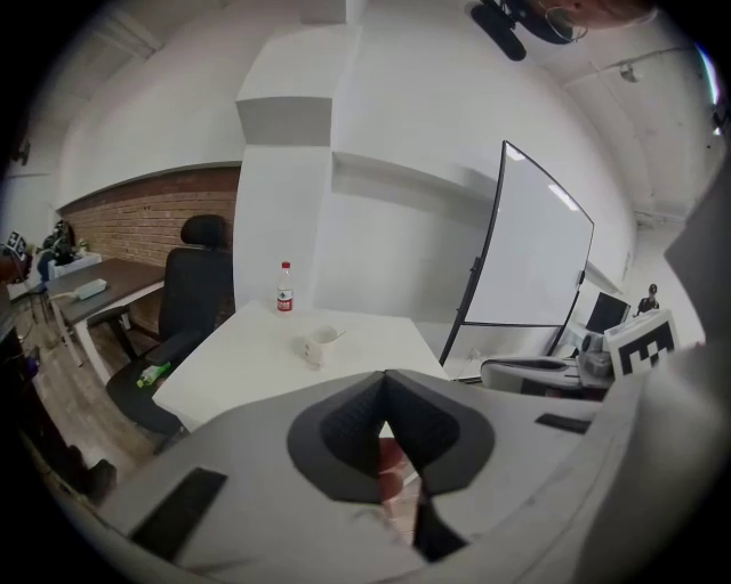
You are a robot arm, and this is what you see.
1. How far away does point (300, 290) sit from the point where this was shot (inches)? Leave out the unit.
29.0
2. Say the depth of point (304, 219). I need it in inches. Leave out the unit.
25.5
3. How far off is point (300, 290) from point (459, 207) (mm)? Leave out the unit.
958
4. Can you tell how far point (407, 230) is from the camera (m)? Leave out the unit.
0.882
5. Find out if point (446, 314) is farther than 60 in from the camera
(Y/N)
N.
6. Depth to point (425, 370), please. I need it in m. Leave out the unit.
0.500
